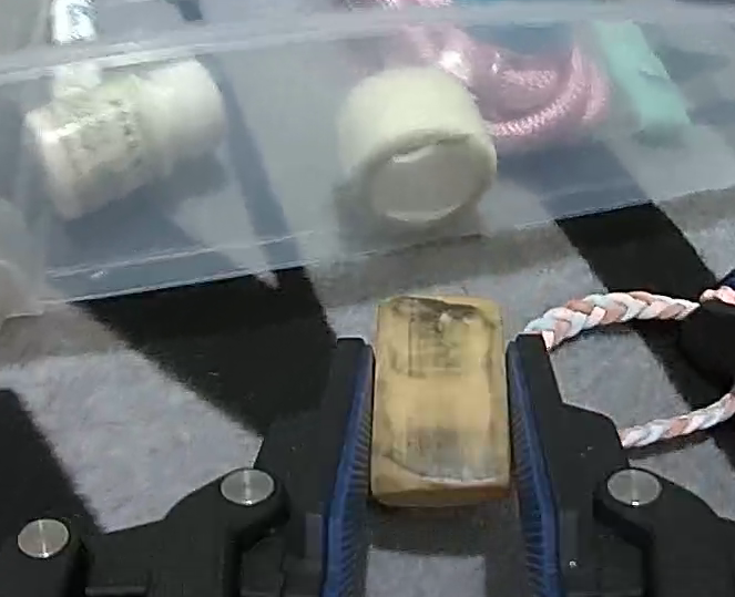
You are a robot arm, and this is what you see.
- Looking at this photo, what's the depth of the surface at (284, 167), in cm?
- Approximately 14.0cm.
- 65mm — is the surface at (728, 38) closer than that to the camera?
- No.
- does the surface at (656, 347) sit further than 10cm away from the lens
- Yes.
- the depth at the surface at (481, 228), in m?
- Around 0.182m.
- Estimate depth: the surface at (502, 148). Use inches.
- Approximately 6.2in.
